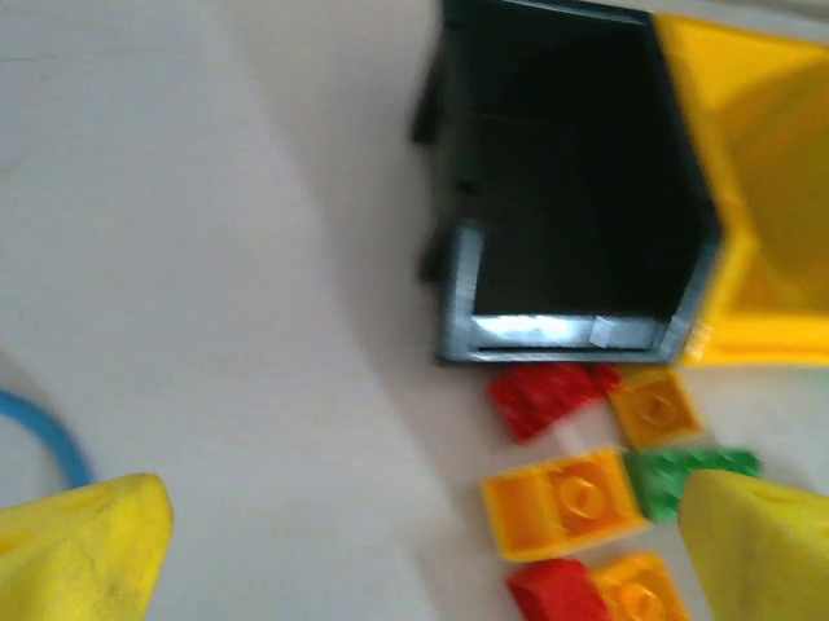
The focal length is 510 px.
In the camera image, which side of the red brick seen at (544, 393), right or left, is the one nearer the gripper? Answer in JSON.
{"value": "left"}

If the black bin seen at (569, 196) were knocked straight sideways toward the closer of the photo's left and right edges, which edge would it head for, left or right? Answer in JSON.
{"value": "right"}

